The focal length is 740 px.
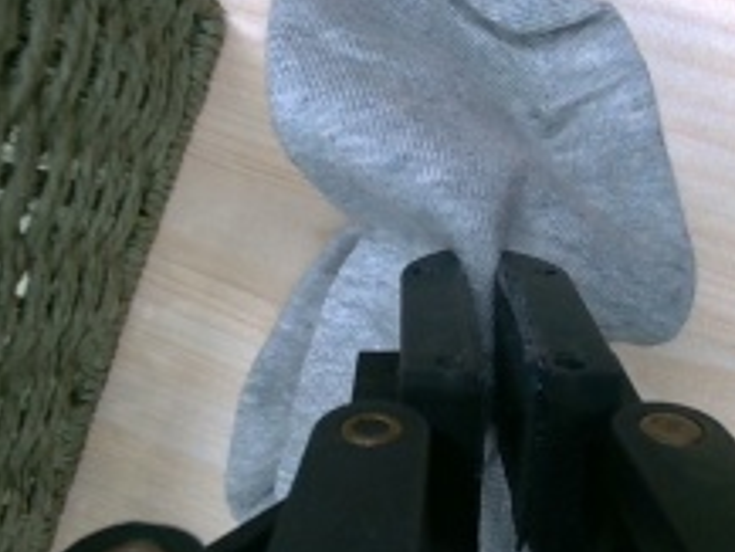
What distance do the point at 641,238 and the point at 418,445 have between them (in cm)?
11.2

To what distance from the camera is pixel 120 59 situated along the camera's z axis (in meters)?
0.16

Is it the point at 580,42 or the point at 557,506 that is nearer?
the point at 557,506

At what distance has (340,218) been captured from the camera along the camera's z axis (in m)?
0.19

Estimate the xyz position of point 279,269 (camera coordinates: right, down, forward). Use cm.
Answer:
(-2.3, -0.2, 19.8)

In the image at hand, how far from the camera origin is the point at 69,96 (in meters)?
0.15

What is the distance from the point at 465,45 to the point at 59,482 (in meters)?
0.15

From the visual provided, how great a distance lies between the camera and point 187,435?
20.4 centimetres

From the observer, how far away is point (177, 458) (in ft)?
0.67

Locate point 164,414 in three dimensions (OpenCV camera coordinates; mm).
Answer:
(-55, 38, 205)

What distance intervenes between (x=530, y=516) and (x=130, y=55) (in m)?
0.13

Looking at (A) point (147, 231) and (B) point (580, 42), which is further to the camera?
(A) point (147, 231)

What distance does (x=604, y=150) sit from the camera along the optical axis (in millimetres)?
164

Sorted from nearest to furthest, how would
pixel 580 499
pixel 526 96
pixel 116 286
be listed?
1. pixel 580 499
2. pixel 526 96
3. pixel 116 286

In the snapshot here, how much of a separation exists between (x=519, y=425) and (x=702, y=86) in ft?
0.42

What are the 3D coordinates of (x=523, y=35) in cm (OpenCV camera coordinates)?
(3.6, -5.5, 16.4)

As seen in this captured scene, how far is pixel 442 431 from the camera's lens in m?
0.08

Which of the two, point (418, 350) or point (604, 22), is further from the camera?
point (604, 22)

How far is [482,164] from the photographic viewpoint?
0.12m

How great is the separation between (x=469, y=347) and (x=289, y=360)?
0.329ft

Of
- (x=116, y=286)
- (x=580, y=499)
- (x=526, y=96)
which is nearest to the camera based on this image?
(x=580, y=499)

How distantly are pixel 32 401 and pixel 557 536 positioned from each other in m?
0.14

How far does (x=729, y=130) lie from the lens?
174 mm
